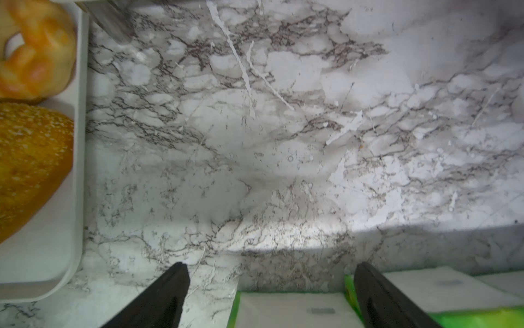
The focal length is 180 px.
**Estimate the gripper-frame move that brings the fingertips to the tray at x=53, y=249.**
Left: 7.5 inches, down: 1.8 inches, forward: 2.0 inches.

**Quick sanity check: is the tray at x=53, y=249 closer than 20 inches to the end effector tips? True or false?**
True.

